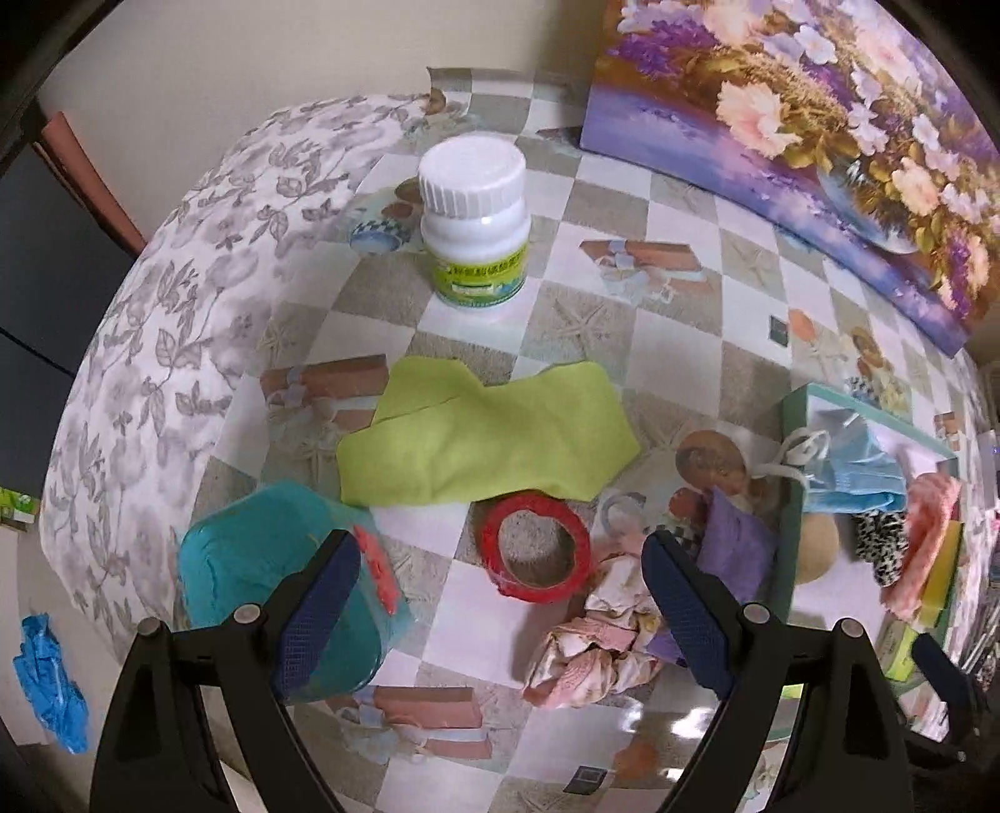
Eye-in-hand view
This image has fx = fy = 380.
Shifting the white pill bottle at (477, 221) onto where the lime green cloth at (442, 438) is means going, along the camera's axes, 2.1 cm to the left, 10.1 cm down and 5.2 cm forward.
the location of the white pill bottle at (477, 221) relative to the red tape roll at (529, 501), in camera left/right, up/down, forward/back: 2.6 cm to the left, 13.3 cm up and 3.2 cm back
